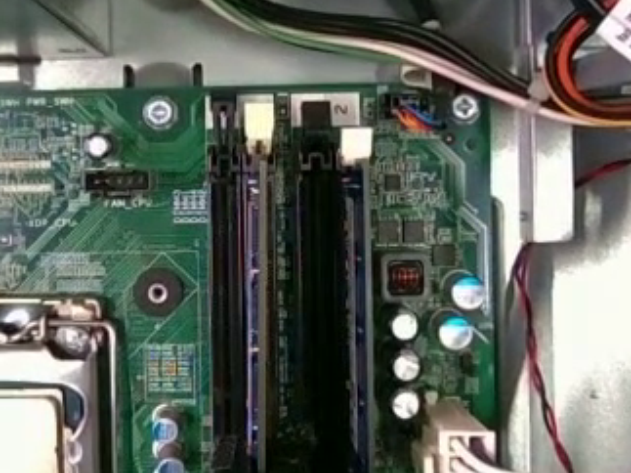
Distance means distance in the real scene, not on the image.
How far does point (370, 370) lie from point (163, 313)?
1.96 inches

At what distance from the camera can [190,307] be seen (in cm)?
18.5

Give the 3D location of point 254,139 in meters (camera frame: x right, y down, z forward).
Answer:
(-0.013, -0.021, 0.168)

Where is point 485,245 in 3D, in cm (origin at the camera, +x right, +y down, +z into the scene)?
(4.0, 0.2, 19.2)

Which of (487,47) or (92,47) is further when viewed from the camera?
(487,47)

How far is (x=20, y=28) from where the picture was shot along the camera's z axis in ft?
0.47

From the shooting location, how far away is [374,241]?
0.19 m

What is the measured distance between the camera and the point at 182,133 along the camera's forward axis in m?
0.18

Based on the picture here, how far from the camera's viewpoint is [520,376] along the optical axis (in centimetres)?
20.1

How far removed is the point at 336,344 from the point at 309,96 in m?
0.06

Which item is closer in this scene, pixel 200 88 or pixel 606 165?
pixel 200 88

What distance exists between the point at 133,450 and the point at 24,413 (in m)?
0.03

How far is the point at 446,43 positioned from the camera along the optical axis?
181 mm

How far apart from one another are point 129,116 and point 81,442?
78 millimetres

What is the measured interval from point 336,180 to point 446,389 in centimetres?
5.4

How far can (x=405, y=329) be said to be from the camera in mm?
181

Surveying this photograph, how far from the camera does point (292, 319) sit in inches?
6.97

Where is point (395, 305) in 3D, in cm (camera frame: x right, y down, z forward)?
(1.8, 1.5, 18.4)

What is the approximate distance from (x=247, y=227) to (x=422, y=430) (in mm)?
60

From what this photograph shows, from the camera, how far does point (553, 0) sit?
0.19 meters

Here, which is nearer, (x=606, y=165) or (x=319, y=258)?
(x=319, y=258)
